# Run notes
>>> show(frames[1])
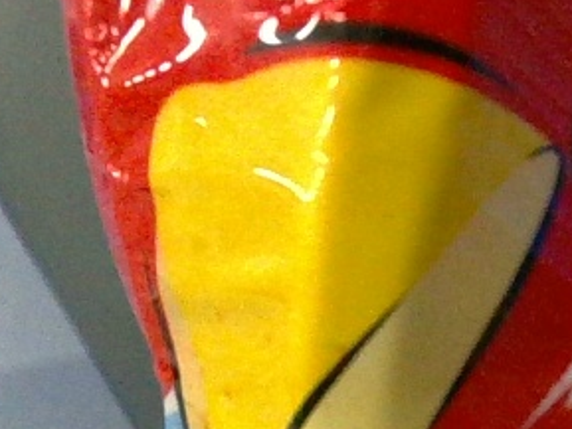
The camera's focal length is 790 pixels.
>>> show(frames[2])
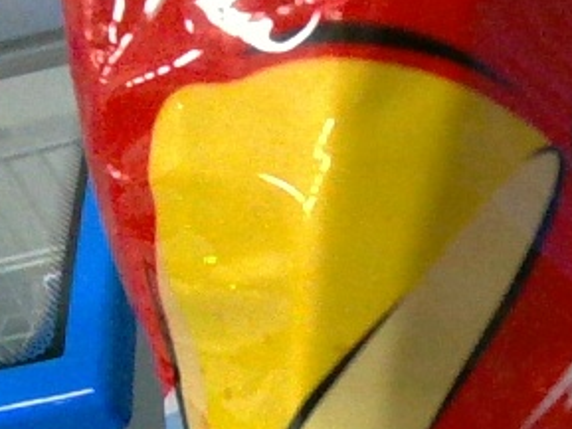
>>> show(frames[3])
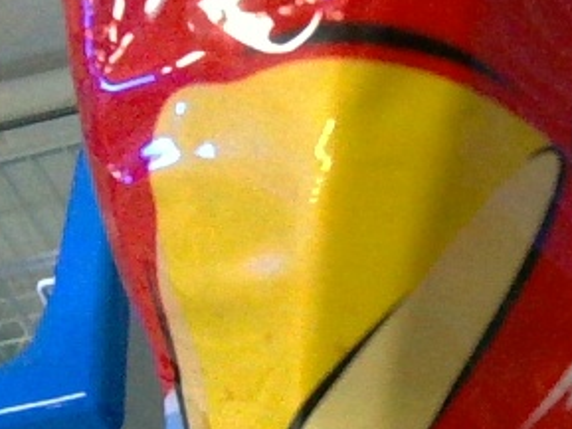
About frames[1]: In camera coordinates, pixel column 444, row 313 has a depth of 5.9 centimeters.
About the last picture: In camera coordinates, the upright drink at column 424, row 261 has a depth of 5.9 centimeters.
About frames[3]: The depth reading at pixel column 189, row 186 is 6.3 centimeters.
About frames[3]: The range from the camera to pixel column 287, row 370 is 6.0 centimeters.
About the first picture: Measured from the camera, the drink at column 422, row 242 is 5.8 centimeters away.
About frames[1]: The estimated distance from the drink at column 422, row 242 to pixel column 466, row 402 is 1.3 centimeters.
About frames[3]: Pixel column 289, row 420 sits 6.0 centimeters from the camera.
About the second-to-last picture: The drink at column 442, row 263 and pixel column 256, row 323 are 1.5 centimeters apart.
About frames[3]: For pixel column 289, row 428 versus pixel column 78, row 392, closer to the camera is pixel column 289, row 428.
